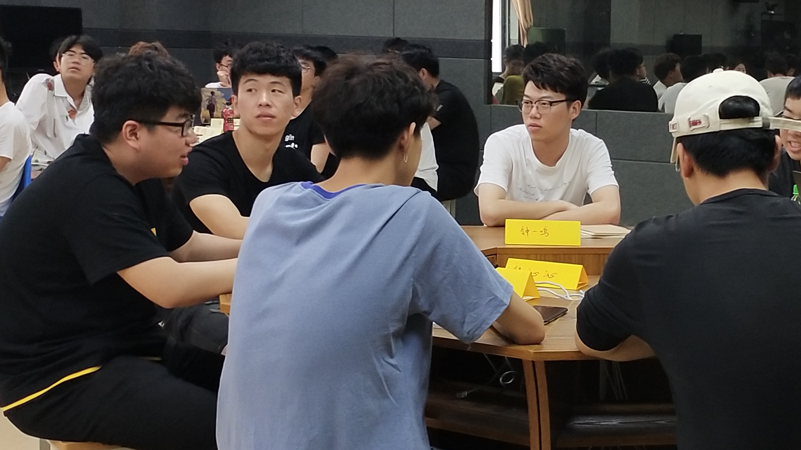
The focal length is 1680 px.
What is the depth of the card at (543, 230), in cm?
475.0
